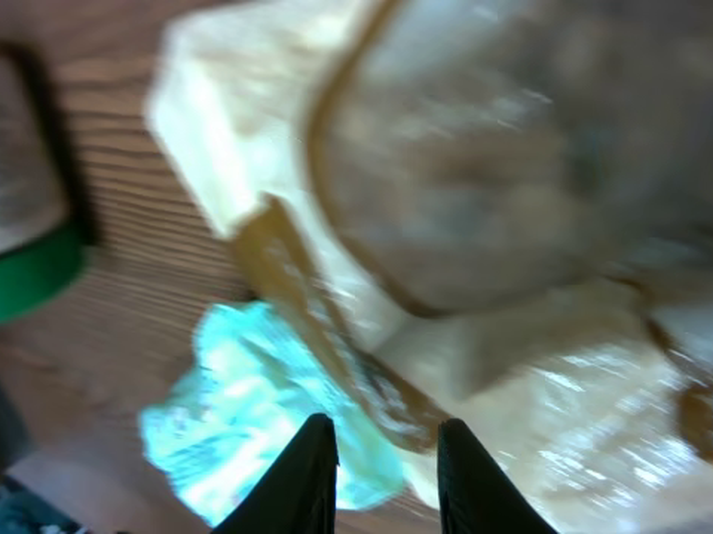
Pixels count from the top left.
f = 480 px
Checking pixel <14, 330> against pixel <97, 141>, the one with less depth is pixel <97, 141>.
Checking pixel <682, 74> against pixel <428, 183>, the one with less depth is pixel <682, 74>.
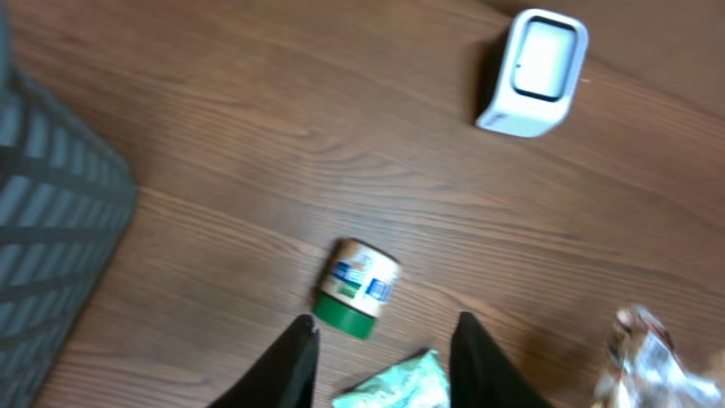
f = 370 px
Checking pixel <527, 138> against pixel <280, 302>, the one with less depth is pixel <280, 302>.
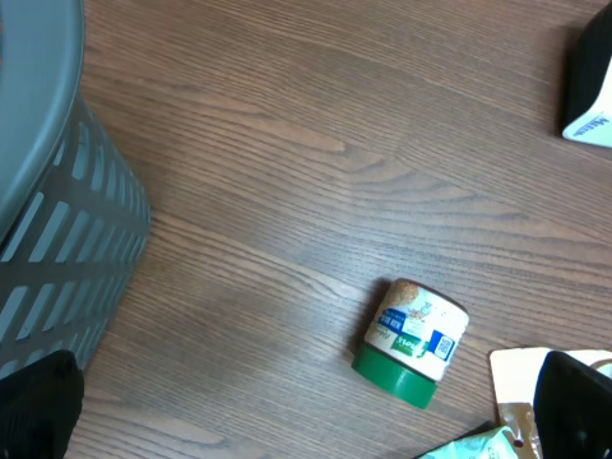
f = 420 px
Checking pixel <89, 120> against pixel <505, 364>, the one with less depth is pixel <89, 120>.
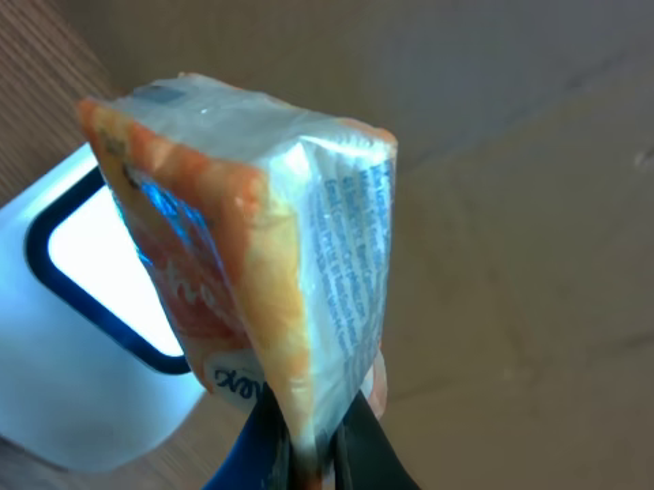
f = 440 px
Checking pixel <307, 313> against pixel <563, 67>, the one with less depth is pixel <307, 313>.
